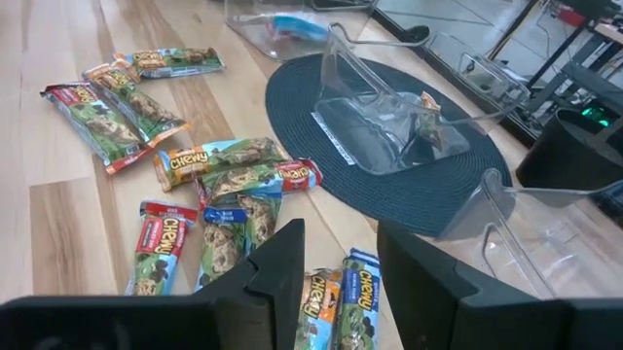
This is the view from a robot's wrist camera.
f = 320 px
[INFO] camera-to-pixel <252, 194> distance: 29 cm
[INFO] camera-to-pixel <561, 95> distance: 292 cm
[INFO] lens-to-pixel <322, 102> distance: 44 cm
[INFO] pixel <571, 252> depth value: 39 cm
